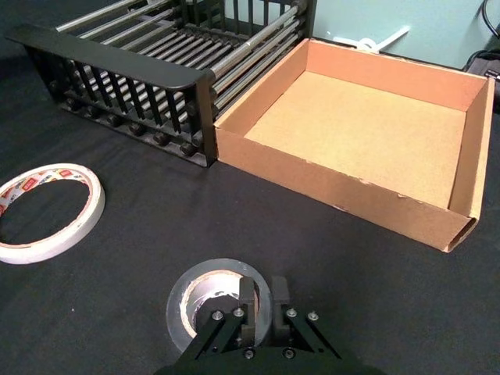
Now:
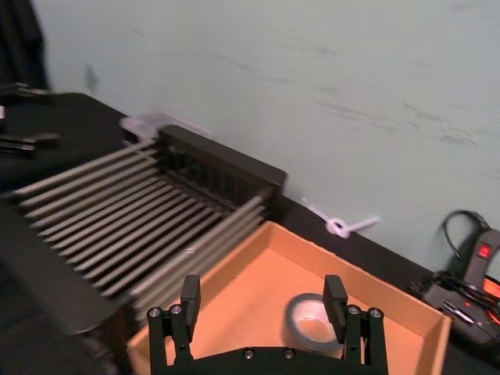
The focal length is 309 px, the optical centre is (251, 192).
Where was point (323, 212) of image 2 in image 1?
[350, 38]
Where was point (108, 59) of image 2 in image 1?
out of view
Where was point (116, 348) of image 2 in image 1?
[206, 125]
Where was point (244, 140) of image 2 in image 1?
out of view
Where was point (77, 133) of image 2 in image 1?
[74, 14]
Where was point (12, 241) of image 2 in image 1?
[80, 52]
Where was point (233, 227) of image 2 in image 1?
[277, 36]
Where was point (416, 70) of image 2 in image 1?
out of view
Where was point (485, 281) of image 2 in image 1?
out of view
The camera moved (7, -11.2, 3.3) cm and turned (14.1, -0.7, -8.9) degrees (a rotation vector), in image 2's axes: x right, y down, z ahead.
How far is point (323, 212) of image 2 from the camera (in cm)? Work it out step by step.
Same point in image 1: (350, 38)
Lens distortion: small
With the camera's turn undone = (350, 38) rotated by (-14.1, 0.7, 8.9) degrees = (362, 139)
Disparity in y = 139 − 212 = -73 px
Pixels from centre = 139 − 192 = -53 px
Depth = (focal length × move down − pixels from centre × move ahead) / disparity = (309 × (-11.2) − (-53) × 3.3) / (-73) = (-3460.8 − (-174.9)) / (-73) = -3285.9 / (-73) = 45.0 cm
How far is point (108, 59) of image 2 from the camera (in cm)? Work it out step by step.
Same point in image 1: out of view, so can't triangulate
Depth ≈ 68.4 cm
